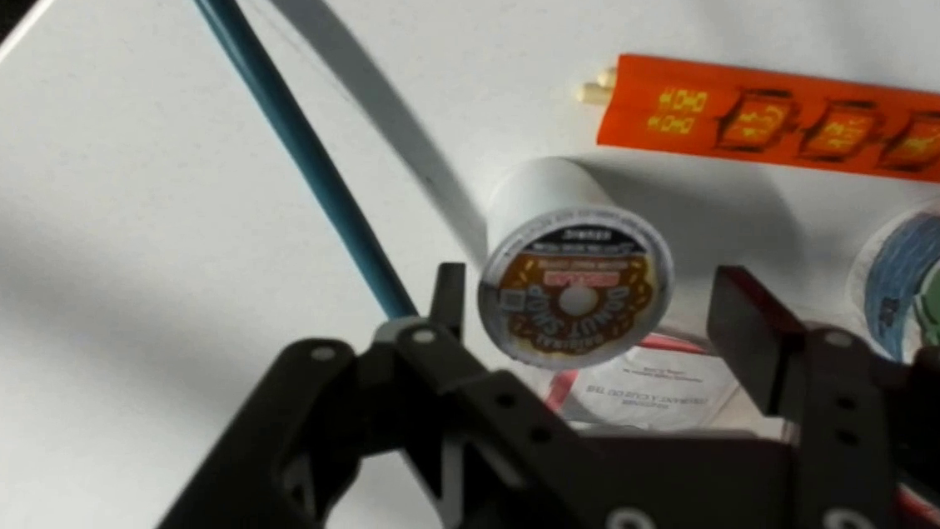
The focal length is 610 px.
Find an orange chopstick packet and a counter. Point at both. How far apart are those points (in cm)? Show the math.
Orange chopstick packet: at (812, 118), depth ≈ 17.6 cm
Counter: at (121, 221), depth ≈ 18.4 cm
Difference in the image plane ≈ 20.6 cm
Depth difference = 18.4 - 17.6 = 0.8 cm
Total distance = sqrt(difference in the image plane^2 + depth difference^2) = sqrt(20.6^2 + 0.8^2) = 20.6 cm
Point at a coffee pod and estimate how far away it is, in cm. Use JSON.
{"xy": [576, 266], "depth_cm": 15.2}
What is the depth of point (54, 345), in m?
0.21
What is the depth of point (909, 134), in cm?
18.2
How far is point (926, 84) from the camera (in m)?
0.18
